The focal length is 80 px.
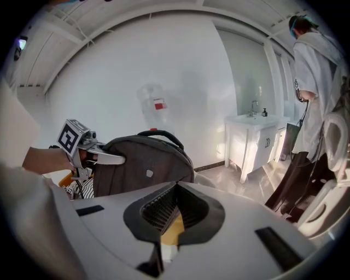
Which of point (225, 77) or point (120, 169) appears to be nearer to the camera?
point (120, 169)

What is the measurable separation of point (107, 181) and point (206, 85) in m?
1.240

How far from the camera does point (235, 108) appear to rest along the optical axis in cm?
101.1

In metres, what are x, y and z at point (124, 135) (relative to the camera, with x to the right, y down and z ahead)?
(-0.750, -0.076, 1.063)

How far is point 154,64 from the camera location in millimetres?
798

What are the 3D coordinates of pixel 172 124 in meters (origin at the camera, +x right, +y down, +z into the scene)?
(-0.057, -0.209, 1.048)

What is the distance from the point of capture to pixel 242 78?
2.986 feet

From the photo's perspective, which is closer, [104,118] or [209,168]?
[104,118]

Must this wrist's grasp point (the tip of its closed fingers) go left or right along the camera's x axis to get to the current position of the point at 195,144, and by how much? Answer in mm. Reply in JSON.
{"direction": "right", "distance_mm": 277}

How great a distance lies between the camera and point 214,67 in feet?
2.720

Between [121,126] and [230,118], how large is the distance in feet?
4.956

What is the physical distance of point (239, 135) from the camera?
2.868 ft

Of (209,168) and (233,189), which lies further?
(209,168)

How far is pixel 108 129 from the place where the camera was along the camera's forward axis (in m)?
1.025

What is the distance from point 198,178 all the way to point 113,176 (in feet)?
2.160

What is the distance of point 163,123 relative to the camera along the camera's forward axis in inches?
32.00

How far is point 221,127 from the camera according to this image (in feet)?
3.574

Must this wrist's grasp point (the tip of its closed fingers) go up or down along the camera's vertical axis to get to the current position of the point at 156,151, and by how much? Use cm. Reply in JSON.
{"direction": "up", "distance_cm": 2.8}

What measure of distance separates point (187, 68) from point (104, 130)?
1448 mm

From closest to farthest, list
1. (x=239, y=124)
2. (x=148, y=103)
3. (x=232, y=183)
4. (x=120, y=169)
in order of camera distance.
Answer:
1. (x=120, y=169)
2. (x=148, y=103)
3. (x=239, y=124)
4. (x=232, y=183)

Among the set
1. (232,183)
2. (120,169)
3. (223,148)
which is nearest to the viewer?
(120,169)

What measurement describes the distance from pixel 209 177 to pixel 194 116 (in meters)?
0.939

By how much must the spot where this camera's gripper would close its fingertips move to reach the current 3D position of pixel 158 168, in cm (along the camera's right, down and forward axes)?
(-3.6, 1.1, 7.8)

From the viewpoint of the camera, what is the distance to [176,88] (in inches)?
35.82

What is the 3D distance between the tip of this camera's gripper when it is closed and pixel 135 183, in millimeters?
143

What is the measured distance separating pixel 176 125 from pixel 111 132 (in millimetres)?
964

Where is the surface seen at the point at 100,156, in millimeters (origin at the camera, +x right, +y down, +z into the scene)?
(-182, 38, 153)
